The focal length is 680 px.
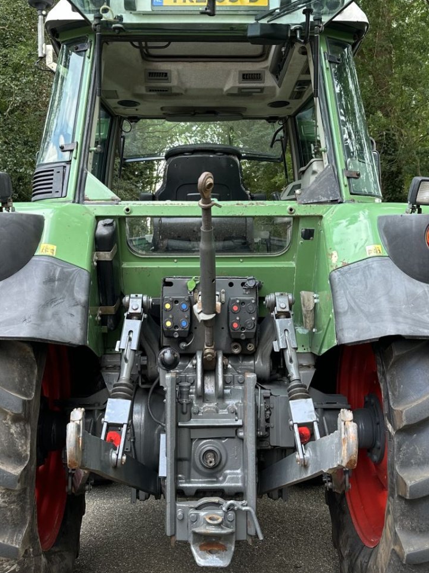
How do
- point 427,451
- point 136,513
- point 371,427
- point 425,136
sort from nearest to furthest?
point 427,451
point 371,427
point 136,513
point 425,136

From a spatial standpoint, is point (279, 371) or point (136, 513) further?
point (136, 513)

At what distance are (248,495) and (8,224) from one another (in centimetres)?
128

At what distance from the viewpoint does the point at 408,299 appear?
7.62ft

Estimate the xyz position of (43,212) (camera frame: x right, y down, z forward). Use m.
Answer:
(-0.65, -0.28, 2.56)

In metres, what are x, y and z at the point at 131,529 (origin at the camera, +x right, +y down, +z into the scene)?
(-0.46, 1.33, 3.83)

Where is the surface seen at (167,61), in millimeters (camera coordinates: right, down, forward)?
(-272, -1304, 3894)

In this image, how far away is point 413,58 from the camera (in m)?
12.0

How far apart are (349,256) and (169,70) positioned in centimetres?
206

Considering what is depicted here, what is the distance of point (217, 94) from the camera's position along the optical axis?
14.1 ft

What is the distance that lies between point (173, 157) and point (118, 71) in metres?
0.63

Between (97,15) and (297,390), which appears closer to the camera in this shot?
(297,390)

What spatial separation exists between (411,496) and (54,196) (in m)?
2.12

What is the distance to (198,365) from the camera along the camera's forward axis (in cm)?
269

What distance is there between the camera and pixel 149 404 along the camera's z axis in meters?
2.84

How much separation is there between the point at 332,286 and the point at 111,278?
93cm

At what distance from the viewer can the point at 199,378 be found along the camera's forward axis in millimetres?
2665

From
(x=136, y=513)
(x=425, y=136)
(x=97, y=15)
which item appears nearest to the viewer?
(x=97, y=15)

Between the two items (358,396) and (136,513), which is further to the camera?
(136,513)

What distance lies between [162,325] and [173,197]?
4.77ft

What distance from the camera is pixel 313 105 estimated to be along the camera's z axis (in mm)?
3868

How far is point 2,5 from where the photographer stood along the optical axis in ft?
34.7

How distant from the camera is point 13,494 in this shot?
229 cm
